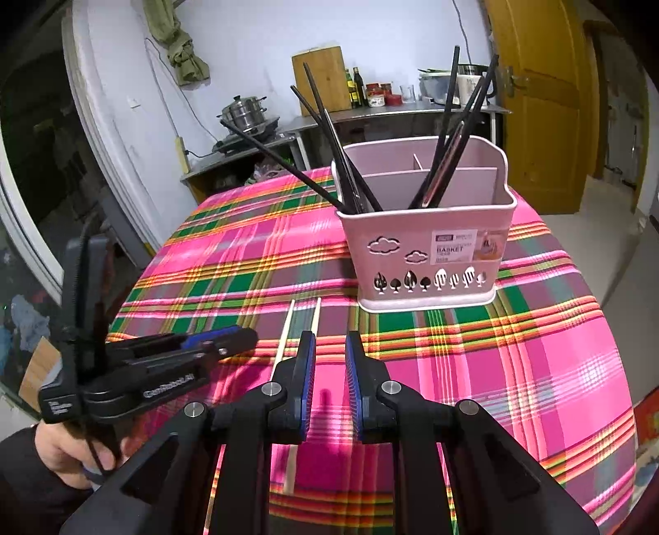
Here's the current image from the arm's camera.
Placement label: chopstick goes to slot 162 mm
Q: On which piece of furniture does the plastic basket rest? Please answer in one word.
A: Table
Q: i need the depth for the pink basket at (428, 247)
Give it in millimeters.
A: 190 mm
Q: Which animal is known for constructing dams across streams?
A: The beaver is known for constructing dams across streams.
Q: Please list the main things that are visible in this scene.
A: A basket, chopsticks, a checked tablecloth, black grippers, a hand, pots, a bottle and a wooden door are visible.
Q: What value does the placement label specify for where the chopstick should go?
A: 162 mm
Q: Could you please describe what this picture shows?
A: A robotic gripper and a hand-held gripper device are positioned at a table with a plaid cloth, on which a utensil basket holding dark chopsticks stands, with a kitchen area in the background.
